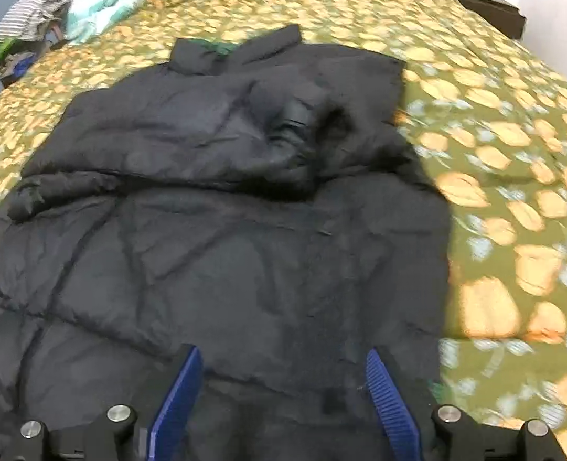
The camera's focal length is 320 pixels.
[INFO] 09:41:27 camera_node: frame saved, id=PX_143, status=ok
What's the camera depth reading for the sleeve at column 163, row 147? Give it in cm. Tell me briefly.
Maybe 25.0 cm.
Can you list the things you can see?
black jacket, patterned bedspread, gripper fingers, some fabric in the corner
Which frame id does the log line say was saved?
PX_143
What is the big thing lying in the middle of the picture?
a black padded jacket
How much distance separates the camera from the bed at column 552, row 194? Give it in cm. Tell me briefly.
Around 23.2 cm.
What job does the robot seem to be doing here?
folding a garment
